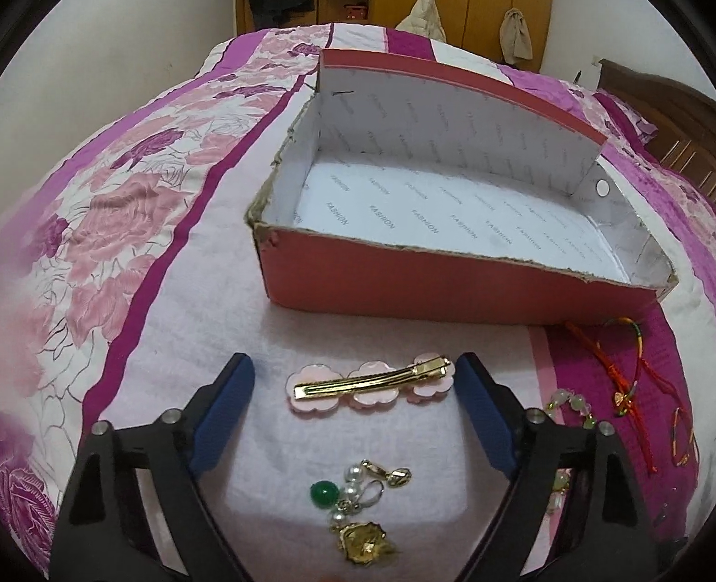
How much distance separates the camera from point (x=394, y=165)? 206 mm
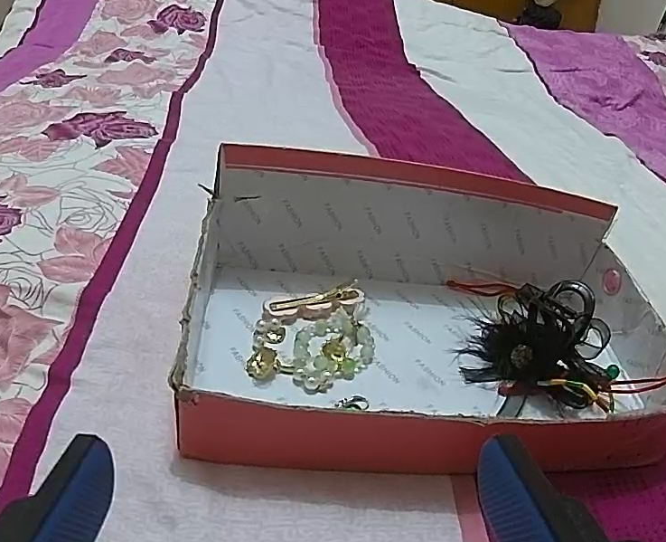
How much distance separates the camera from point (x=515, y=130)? 737 mm
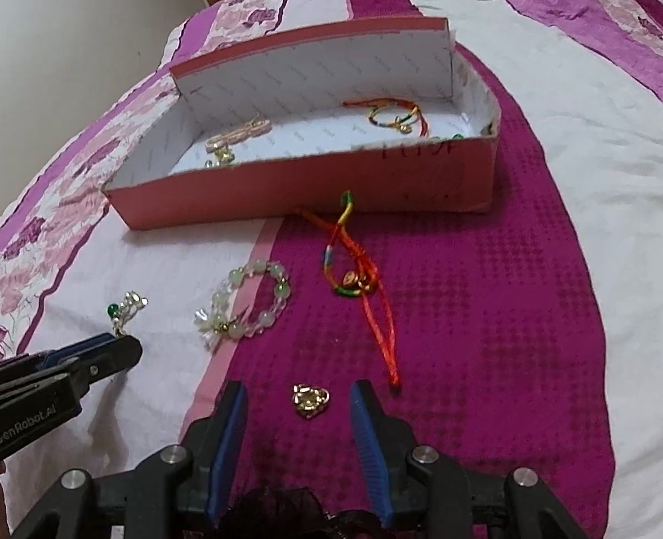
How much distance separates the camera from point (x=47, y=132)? 1197 mm
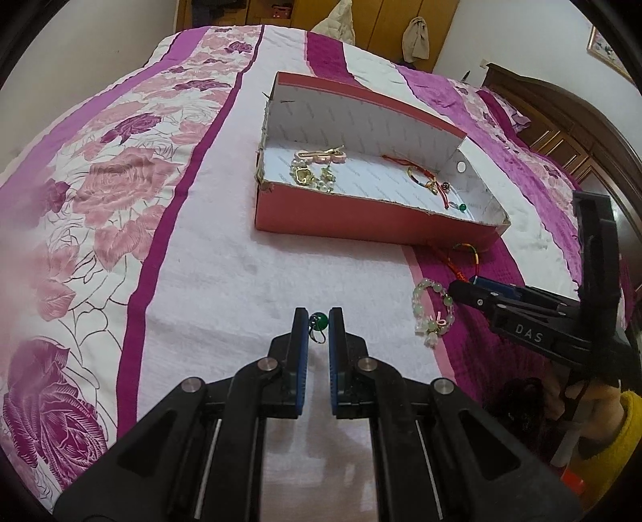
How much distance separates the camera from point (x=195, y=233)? 168 mm
